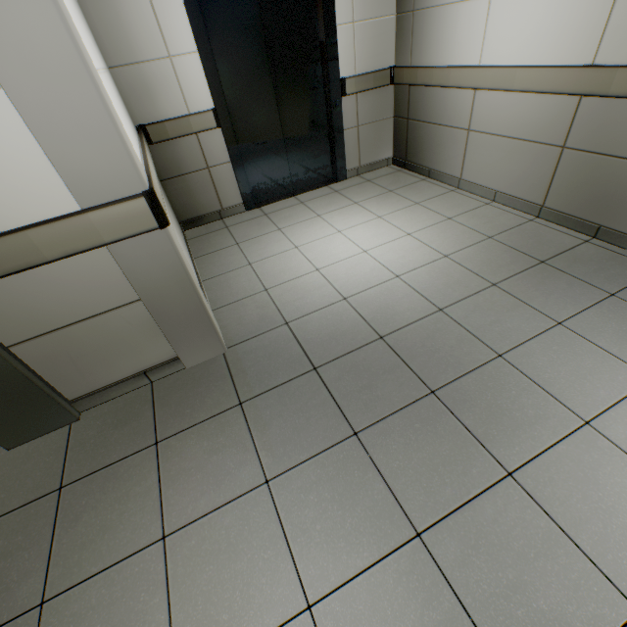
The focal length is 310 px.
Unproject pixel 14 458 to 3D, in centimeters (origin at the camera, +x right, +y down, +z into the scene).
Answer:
(-175, 85, 183)

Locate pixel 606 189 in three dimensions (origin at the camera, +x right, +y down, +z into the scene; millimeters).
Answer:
(2258, -954, 2412)

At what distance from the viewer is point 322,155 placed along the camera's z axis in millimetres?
4215

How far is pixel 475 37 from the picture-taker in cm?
286

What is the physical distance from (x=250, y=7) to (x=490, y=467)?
431cm

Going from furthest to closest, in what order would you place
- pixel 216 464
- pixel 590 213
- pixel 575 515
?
pixel 590 213 > pixel 216 464 > pixel 575 515

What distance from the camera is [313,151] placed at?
4.14m

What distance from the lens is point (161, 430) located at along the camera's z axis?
183cm

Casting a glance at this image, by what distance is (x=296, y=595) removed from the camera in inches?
47.5

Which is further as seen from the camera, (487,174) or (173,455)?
(487,174)

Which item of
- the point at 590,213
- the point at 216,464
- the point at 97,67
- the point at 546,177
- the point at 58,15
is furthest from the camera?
the point at 546,177

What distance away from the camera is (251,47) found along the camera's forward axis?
10.7ft

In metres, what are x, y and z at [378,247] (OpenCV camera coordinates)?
(0.62, -0.63, 2.97)

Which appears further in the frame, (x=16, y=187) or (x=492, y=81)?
(x=492, y=81)

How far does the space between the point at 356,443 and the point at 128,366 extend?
1.48 m

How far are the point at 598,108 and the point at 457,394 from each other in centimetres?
238

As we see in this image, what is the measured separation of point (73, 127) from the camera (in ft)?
4.09

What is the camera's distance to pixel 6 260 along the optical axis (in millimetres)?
1377

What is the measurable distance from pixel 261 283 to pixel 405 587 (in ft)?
7.32

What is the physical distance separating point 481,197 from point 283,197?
2386 mm

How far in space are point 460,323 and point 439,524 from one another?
1.24 meters

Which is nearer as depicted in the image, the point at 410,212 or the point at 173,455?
the point at 173,455

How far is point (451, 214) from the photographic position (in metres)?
3.25
